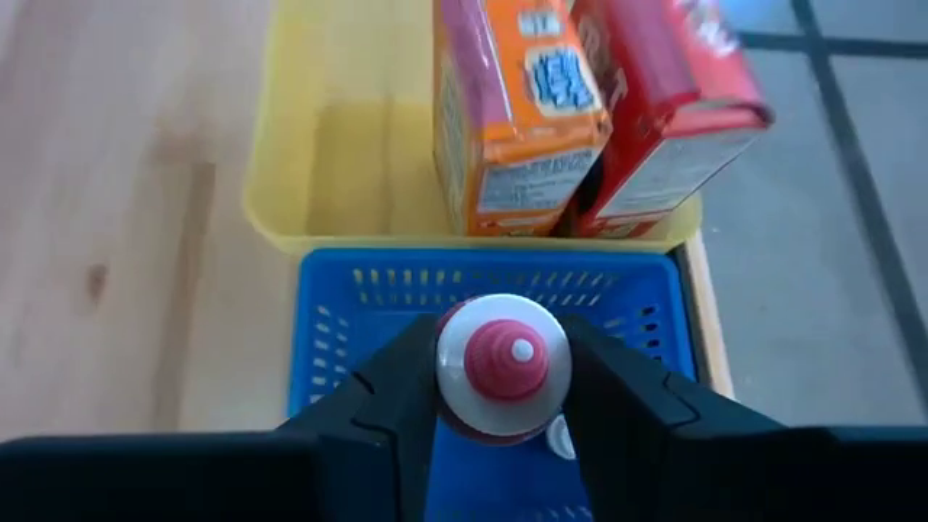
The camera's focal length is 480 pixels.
Q1. Sideways move to line up with the red cap, please. (Unit: meters)
A1. Left 0.005 m

Q2. The red cap is how far from the camera? (Unit: meters)
A2. 0.087 m

